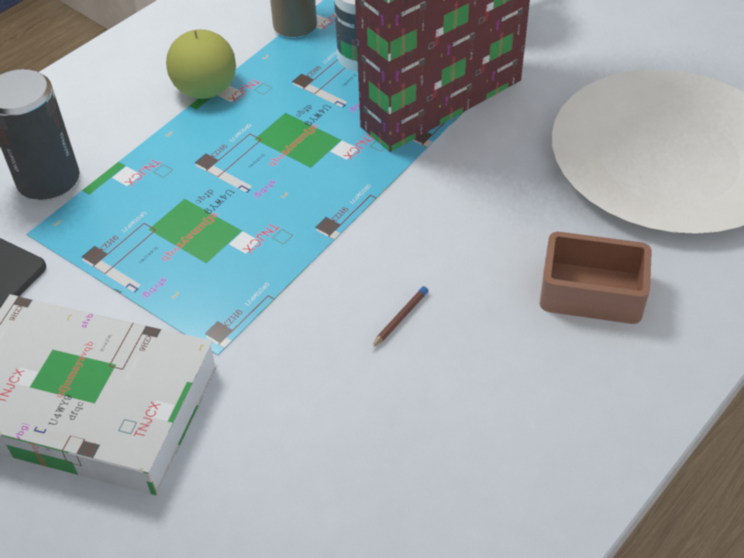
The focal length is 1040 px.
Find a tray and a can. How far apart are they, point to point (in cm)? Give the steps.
Tray: pixel (597, 270), depth ≈ 98.6 cm
Can: pixel (35, 136), depth ≈ 100.1 cm
Gap across the image ≈ 55.2 cm
Depth gap = 100.1 - 98.6 = 1.5 cm
Distance = √(gap across the image² + depth gap²) = √(55.2² + 1.5²) = 55.2 cm
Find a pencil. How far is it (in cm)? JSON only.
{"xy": [401, 315], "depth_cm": 95.0}
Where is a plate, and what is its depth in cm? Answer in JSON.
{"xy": [657, 149], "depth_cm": 109.1}
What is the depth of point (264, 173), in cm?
108.3
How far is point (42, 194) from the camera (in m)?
1.05
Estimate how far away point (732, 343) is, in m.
0.93
